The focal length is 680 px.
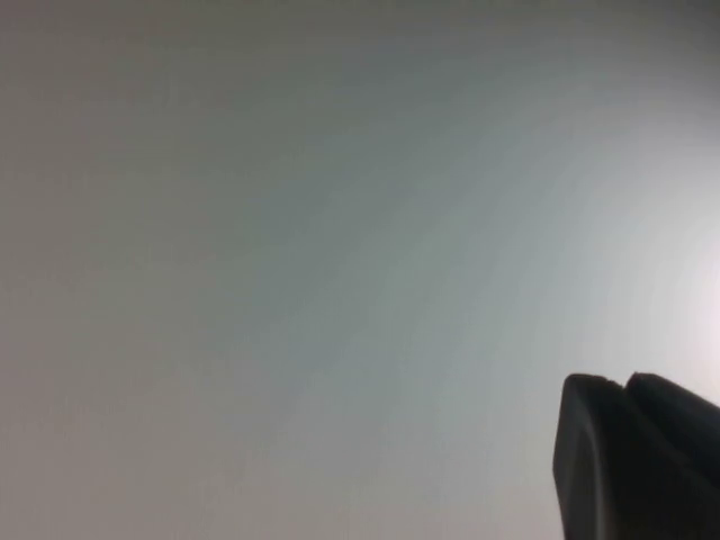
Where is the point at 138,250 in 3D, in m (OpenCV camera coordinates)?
(-0.250, -0.040, 0.790)

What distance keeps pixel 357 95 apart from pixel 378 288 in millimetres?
261

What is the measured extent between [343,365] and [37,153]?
431mm

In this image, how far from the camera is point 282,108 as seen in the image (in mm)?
869

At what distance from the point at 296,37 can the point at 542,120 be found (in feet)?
1.19

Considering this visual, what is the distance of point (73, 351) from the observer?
2.475 feet

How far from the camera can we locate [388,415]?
824 millimetres

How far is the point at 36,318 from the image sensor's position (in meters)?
0.75

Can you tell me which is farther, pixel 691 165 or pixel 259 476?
pixel 691 165

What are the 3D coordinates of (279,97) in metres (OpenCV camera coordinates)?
(-0.097, -0.239, 0.871)

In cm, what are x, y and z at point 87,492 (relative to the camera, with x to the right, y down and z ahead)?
(-28.3, 21.9, 72.6)

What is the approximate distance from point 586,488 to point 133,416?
2.368 ft

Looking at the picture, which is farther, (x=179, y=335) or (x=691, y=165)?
(x=691, y=165)

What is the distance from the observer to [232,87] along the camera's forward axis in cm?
85.9

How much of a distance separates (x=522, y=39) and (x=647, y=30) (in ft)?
0.73

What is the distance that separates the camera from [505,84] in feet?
3.17

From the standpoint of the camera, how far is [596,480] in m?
0.08

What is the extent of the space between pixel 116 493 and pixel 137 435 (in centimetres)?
6.2

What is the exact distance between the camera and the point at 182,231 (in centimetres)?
80.6

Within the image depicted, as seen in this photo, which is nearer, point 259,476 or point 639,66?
point 259,476

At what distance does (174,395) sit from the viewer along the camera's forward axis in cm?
76.7
